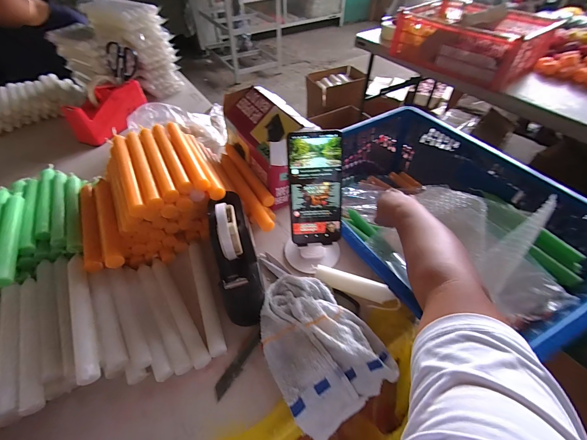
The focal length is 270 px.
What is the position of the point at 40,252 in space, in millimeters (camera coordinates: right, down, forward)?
(-420, 55, 449)

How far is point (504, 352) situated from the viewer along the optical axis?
0.216 m

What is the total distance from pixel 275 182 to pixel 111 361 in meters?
0.351

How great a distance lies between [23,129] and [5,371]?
76.1cm

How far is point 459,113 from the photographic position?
1.451 meters

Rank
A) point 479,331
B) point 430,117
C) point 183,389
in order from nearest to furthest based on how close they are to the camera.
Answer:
point 479,331
point 183,389
point 430,117

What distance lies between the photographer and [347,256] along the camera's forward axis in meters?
0.475

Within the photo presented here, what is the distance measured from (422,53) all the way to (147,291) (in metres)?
1.224

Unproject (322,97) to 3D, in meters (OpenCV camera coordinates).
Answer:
(0.204, -0.864, 1.911)

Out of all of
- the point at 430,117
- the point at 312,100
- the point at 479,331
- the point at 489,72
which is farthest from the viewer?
the point at 312,100

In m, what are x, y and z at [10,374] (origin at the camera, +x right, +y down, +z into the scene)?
(-0.339, 0.186, 0.325)

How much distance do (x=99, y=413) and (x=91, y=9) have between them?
3.488 feet

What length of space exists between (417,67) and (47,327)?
1.403 metres

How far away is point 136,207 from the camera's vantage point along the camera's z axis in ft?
1.236

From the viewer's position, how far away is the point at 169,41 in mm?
835

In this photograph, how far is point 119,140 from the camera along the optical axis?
487mm

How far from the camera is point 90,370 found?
12.00 inches

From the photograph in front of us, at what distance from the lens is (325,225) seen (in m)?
0.402

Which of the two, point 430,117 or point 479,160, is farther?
point 430,117

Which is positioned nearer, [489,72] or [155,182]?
[155,182]

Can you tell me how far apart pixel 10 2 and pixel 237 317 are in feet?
4.394

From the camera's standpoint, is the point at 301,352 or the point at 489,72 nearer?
the point at 301,352

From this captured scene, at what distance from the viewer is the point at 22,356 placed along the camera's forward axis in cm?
34.0
